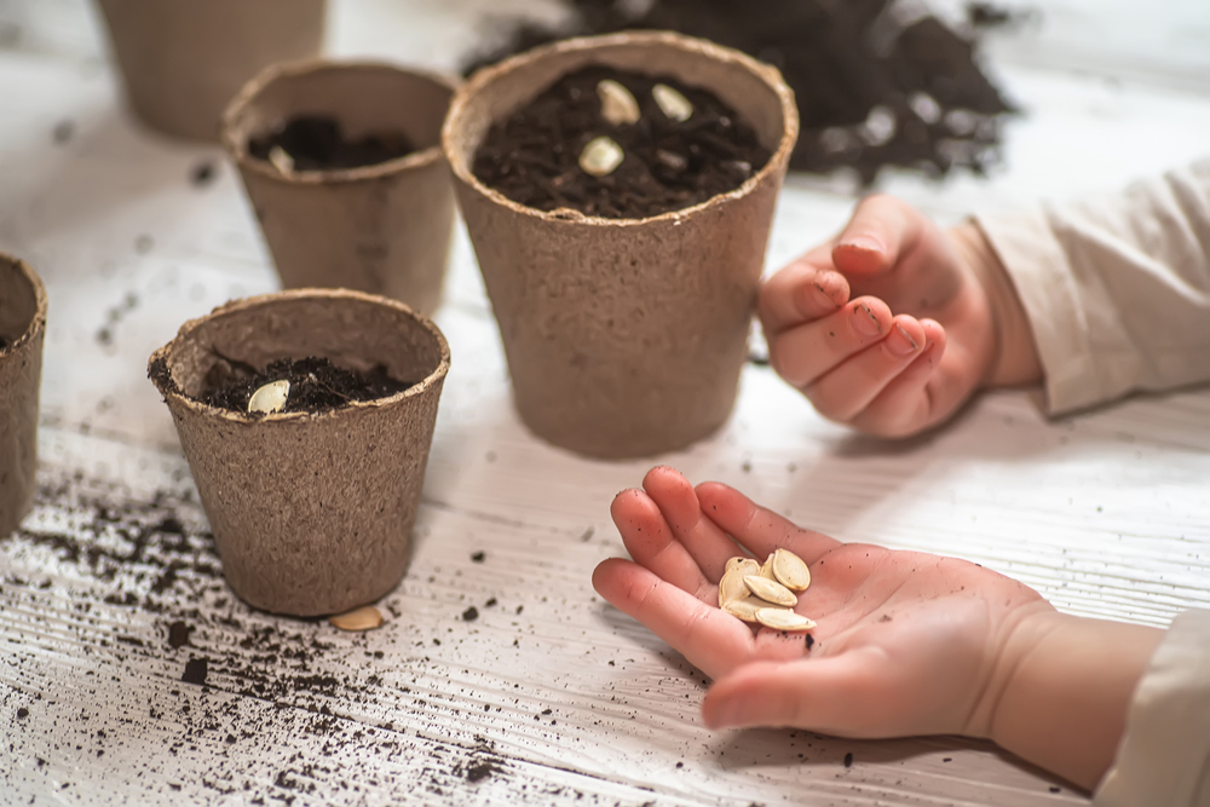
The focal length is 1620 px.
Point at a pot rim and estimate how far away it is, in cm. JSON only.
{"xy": [601, 45], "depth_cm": 52.2}
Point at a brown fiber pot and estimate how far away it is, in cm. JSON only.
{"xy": [624, 280], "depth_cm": 46.4}
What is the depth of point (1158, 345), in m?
0.514
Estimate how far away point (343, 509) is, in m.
0.442
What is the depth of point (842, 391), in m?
0.477
